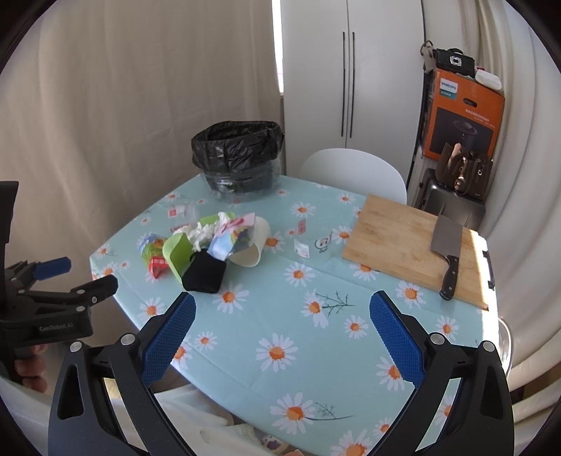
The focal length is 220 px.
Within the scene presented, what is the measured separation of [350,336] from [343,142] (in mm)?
1445

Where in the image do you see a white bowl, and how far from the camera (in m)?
(251, 242), 0.362 m

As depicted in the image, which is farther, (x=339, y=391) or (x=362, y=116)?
(x=362, y=116)

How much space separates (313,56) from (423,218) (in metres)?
1.335

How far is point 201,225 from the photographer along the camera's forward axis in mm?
452

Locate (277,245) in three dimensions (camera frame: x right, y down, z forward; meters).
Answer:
(-0.005, 0.026, 0.455)

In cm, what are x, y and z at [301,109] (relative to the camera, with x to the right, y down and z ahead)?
(16.2, -92.0, 142.2)

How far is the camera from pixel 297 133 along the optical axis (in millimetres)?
1563

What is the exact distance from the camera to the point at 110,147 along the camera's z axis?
0.556 metres

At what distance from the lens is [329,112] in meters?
1.335

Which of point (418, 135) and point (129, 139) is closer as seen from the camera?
point (129, 139)

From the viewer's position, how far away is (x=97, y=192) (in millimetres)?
561

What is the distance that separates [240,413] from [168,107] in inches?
39.90

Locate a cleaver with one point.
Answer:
(447, 251)

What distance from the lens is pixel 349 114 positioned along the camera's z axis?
1.271m

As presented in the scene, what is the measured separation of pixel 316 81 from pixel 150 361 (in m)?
1.631

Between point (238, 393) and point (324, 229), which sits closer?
point (238, 393)

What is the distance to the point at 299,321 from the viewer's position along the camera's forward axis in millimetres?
324

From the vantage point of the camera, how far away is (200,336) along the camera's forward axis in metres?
0.305

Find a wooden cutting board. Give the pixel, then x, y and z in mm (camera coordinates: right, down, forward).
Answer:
(403, 242), at (269, 20, 415)
